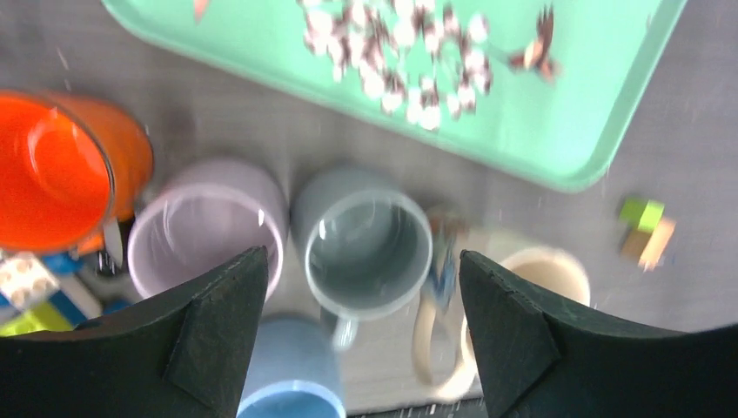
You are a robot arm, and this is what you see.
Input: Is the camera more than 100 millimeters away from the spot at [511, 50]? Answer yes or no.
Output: Yes.
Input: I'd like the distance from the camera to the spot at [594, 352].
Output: 61 millimeters.
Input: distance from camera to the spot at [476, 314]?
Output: 126 millimeters.
